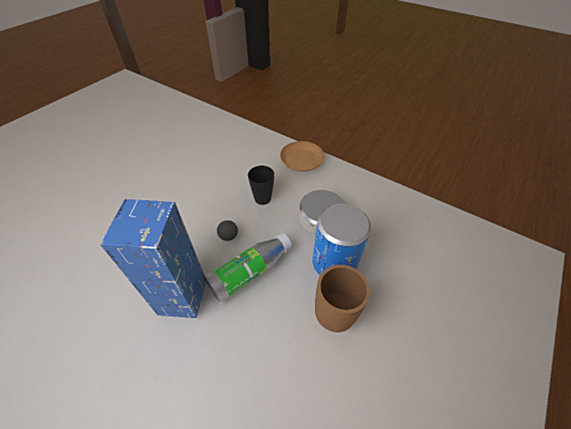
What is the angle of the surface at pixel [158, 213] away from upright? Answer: 90°.
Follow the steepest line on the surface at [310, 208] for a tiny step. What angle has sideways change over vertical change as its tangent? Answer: 90°.
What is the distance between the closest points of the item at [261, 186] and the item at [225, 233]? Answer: 3 inches.
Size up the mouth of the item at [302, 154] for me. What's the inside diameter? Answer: 4 inches.
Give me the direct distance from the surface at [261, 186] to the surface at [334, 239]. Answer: 7 inches.
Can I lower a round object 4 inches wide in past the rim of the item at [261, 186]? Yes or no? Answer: No.
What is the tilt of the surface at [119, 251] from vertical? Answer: 0°.
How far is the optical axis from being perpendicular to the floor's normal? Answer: 50°.
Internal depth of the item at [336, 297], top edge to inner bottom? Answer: 3 inches.
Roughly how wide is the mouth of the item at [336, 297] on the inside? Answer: 2 inches.
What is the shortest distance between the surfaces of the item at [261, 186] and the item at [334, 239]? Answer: 5 inches.
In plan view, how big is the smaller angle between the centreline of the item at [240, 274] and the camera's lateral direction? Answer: 39°.
